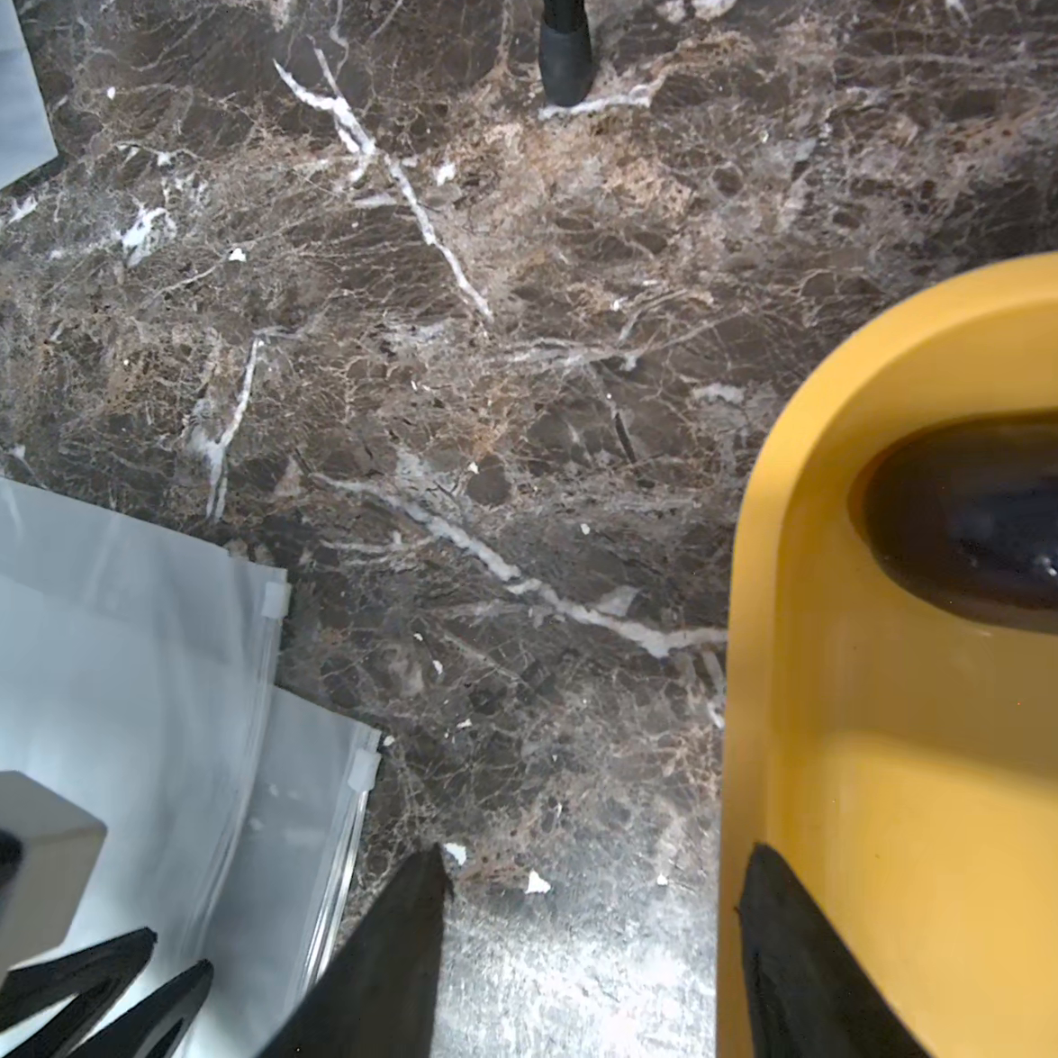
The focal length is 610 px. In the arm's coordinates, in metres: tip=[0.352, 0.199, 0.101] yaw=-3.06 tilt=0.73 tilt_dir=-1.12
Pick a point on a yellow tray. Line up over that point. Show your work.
Yellow tray: pixel (784, 501)
Where the gripper would land: (675, 784)
Error right in the image ≈ 0.033 m
Error up in the image ≈ 0.059 m
Image right, in the arm's axes = (cos(yaw), sin(yaw)) = (cos(-3.06), sin(-3.06)) = (-0.997, -0.082)
Image up, in the arm's axes = (-sin(yaw), cos(yaw)) = (0.082, -0.997)
Move = error right × image right + error up × image up = 0.033 × (-0.997, -0.082) + 0.059 × (0.082, -0.997) = (-0.028, -0.062) m
Goal = tip + move = (0.352, 0.199) + (-0.028, -0.062) = (0.324, 0.137) m
Distance to move = √((-0.028)² + (-0.062)²) = 0.068 m
Already lined up (within 0.02 m)? 0.068 ≥ 0.02, so no
